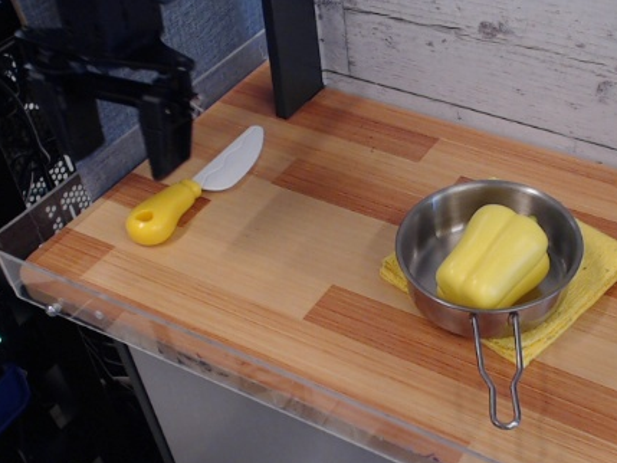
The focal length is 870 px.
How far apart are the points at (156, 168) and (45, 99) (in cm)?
6.8
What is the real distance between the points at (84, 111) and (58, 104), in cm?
2.1
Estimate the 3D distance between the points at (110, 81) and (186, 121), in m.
0.043
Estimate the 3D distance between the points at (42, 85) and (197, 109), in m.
0.084
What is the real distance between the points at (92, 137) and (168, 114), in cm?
7.4
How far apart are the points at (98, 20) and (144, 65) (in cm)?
2.9
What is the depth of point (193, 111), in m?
0.448
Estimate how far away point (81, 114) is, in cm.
48.0
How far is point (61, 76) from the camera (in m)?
0.459
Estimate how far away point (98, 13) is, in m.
0.419
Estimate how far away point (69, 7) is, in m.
0.423
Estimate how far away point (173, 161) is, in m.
0.477
